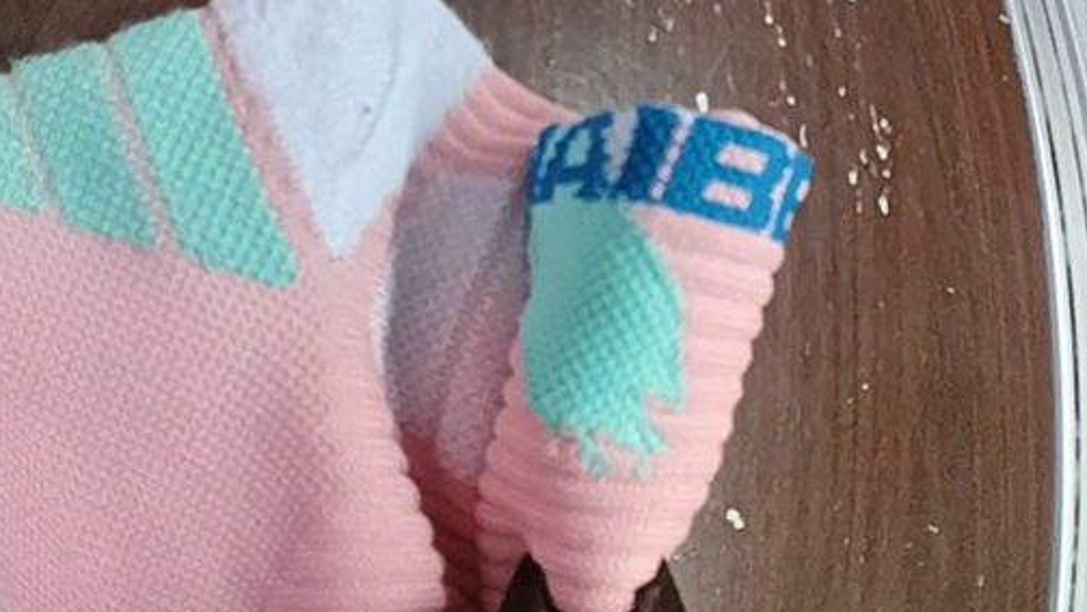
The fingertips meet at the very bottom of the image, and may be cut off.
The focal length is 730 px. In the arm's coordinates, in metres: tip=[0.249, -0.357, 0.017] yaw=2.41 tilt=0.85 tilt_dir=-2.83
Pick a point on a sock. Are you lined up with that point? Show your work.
Sock: at (277, 321)
Spot straight below the gripper: (541, 569)
Error right in the picture ≈ -0.045 m
Error up in the picture ≈ 0.035 m
Picture right, in the arm's axes = (cos(yaw), sin(yaw)) = (cos(2.41), sin(2.41)) = (-0.744, 0.668)
Picture up, in the arm's axes = (-sin(yaw), cos(yaw)) = (-0.668, -0.744)
Move = error right * picture right + error up * picture up = -0.045 * (-0.744, 0.668) + 0.035 * (-0.668, -0.744) = (0.010, -0.056) m
Target = tip + move = (0.249, -0.357) + (0.010, -0.056) = (0.259, -0.413) m
Distance to move = sqrt(0.010^2 + (-0.056)^2) = 0.057 m
Lined up (within 0.02 m)? 0.057 >= 0.02, so no
